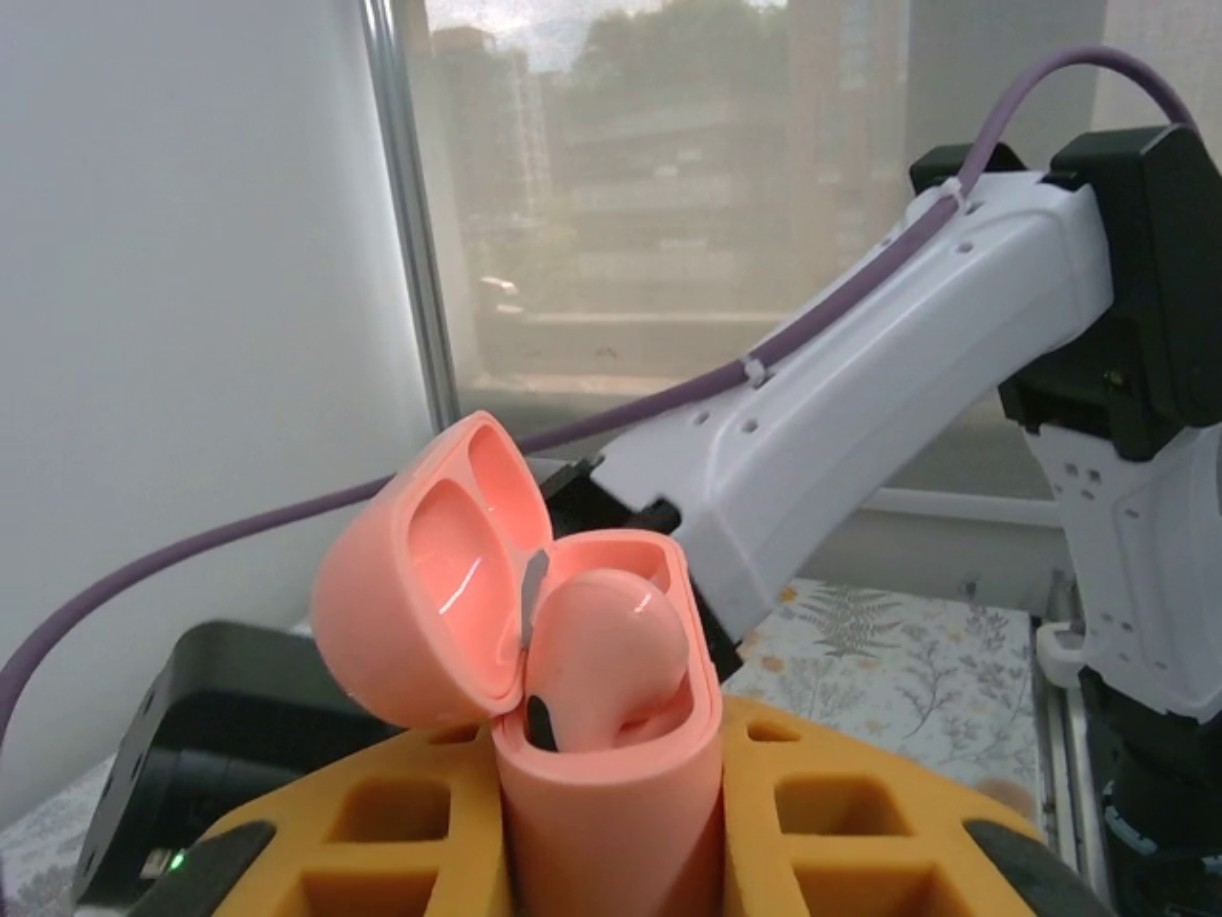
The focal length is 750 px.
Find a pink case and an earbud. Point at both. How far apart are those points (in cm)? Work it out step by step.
Pink case: pixel (417, 591), depth ≈ 6.0 cm
Earbud: pixel (608, 644), depth ≈ 6.6 cm
Difference in the image plane ≈ 1.6 cm
Depth difference = 6.6 − 6.0 = 0.6 cm
Total distance = √(difference in the image plane² + depth difference²) = √(1.6² + 0.6²) = 1.7 cm
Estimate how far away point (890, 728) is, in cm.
58.8
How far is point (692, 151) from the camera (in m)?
0.81
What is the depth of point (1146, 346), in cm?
25.7
